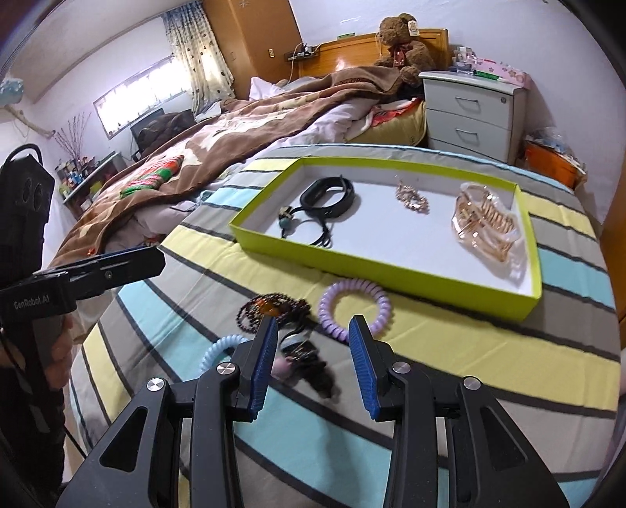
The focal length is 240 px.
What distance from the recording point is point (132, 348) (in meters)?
0.20

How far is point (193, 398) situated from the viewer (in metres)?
0.06

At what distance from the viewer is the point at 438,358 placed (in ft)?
0.44

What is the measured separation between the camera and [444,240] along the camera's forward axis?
0.19m

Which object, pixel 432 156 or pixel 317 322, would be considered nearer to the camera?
pixel 317 322

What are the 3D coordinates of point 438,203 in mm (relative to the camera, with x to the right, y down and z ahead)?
(136, -64, 227)

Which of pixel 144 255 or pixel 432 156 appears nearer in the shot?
pixel 144 255

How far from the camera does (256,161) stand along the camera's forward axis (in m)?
0.44

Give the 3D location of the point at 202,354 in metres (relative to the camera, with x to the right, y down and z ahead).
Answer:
(-0.092, 0.077, 0.178)

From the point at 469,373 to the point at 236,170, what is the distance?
0.64 meters

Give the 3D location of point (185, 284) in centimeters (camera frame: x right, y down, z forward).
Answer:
(-14.1, 2.4, 24.2)

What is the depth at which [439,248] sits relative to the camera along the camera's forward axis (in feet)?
0.62

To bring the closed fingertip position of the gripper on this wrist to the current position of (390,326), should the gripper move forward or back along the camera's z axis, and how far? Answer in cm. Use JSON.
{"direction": "forward", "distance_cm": 2.9}

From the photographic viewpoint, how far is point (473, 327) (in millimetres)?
137

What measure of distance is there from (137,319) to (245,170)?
0.32 m

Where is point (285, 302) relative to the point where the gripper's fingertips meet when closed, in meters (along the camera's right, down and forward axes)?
(-0.021, -0.006, 0.055)

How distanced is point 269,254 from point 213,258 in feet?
0.26

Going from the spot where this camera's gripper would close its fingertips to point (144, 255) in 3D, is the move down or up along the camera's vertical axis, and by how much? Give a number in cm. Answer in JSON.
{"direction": "up", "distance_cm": 4.0}

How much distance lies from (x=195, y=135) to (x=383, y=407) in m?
1.40

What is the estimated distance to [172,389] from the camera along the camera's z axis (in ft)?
0.22

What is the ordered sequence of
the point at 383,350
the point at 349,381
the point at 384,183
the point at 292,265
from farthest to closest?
the point at 384,183, the point at 292,265, the point at 349,381, the point at 383,350

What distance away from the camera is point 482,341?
0.421ft

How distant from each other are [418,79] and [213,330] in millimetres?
1123

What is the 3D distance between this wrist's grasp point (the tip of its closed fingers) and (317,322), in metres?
0.05

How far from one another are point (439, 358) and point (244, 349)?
12.2 centimetres

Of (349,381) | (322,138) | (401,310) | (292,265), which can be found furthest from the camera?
(322,138)

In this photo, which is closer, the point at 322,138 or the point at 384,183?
the point at 384,183
